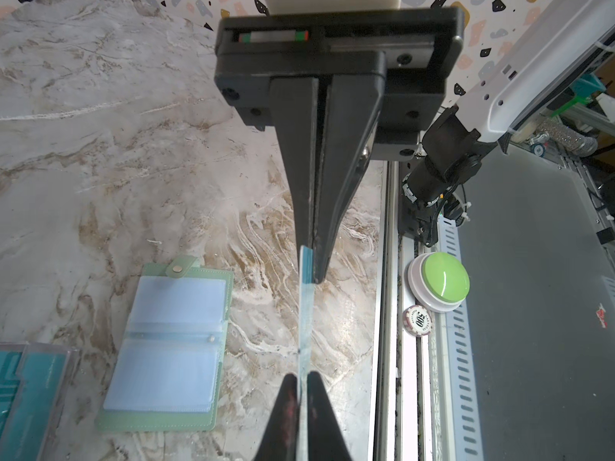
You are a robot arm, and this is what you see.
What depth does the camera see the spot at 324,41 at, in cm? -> Looks like 11.1 cm.
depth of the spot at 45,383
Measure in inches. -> Somewhere near 8.6 in.
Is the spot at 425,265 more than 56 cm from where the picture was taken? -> no
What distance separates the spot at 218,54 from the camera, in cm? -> Maybe 11.5 cm.
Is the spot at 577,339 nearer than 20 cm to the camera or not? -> no
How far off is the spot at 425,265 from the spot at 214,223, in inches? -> It's about 12.1 in.
